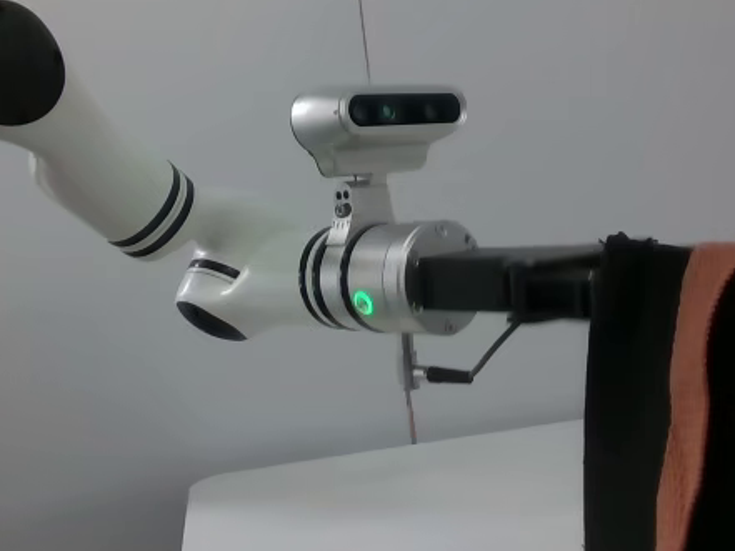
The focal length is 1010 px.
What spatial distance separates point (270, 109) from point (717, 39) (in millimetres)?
379

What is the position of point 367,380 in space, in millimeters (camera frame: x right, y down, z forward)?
(0, 90, 864)

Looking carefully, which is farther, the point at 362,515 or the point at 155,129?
the point at 155,129

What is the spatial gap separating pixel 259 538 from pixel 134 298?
248mm

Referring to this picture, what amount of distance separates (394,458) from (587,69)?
362 millimetres

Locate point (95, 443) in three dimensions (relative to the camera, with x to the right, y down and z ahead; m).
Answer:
(-0.228, 0.141, 0.842)

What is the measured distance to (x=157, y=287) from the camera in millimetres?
836

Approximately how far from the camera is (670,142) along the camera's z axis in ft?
2.849

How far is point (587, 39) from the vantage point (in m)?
0.854

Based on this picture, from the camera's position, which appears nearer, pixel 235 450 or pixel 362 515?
pixel 362 515

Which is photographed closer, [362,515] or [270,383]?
[362,515]

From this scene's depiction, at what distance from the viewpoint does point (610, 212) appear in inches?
34.21

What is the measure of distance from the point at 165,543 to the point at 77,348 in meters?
0.183

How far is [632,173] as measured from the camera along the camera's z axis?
0.868m

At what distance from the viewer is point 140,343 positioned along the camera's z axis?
2.752 ft

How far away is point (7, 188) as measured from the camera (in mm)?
814

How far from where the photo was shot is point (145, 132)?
822 millimetres

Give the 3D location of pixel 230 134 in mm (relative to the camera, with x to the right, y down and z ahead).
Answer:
(-113, -118, 830)

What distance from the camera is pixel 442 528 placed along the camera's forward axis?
66.8cm

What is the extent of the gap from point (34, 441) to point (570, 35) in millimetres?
562

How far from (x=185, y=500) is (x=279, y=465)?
3.32 inches
